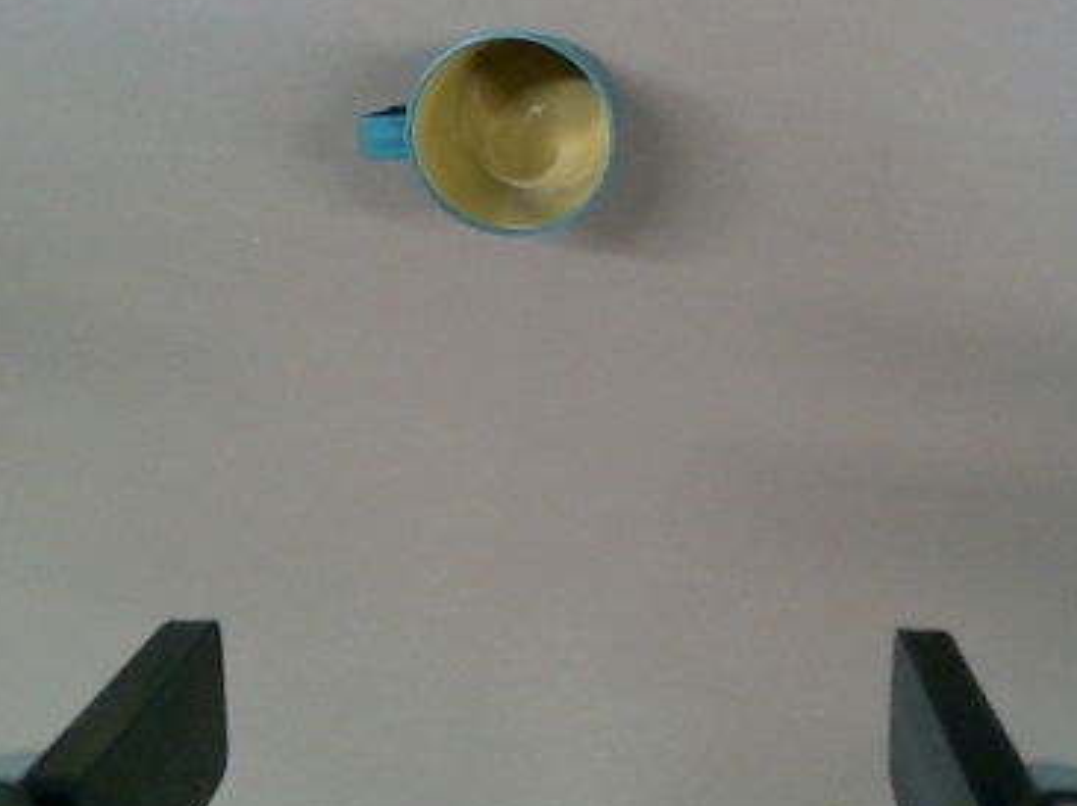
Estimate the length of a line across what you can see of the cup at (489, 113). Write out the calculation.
Physical size ≈ 9.7 cm
Edge pixels: (428, 71), (600, 190)
Size in pixels = √((600 - 428)² + (190 - 71)²) = 209 px
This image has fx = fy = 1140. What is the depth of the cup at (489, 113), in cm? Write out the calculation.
Depth = focal length · physical size / size in pixels = 1140 · 9.7 / 209 = 52.9 cm
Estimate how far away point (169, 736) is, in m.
0.134
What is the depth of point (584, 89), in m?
0.545
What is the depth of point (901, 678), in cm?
14.2
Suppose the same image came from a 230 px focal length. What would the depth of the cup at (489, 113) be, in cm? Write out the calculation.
Depth = focal length · physical size / size in pixels = 230 · 9.7 / 209 = 10.7 cm
